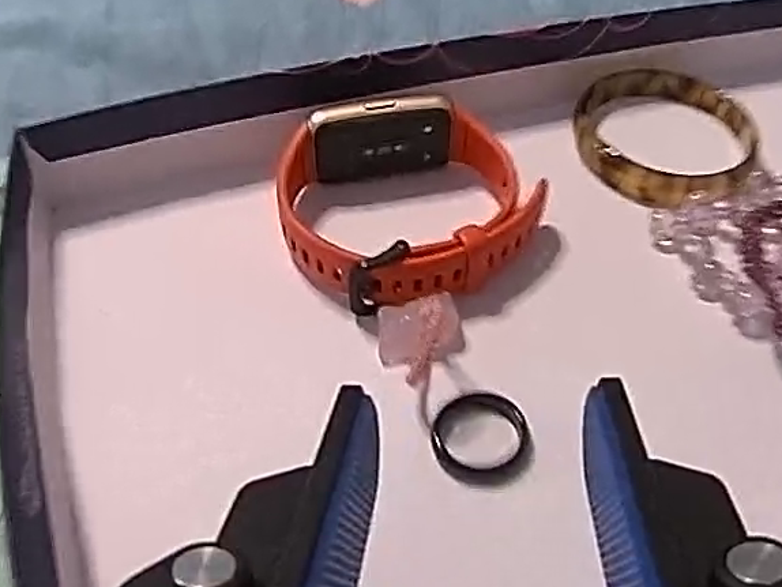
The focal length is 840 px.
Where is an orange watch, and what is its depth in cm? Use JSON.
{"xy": [398, 135], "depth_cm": 23.9}
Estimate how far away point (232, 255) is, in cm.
22.3
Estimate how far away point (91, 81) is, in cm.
38.8
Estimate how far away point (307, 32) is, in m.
0.429
